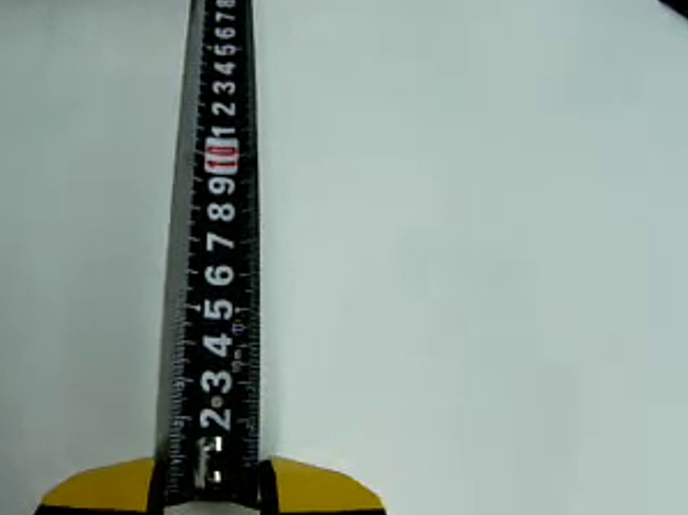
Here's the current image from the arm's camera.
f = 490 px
Measured from the camera, the blade @ (219, 210) is 14 cm away.
Point (311, 198) and the blade @ (219, 210) are 4 cm apart.
The Euclidean distance from point (268, 148) to point (452, 428) measures 11 cm.
In camera coordinates, point (436, 398) has a depth of 15 cm.
Depth comparison of point (141, 159) and point (224, 272): the farther is point (141, 159).
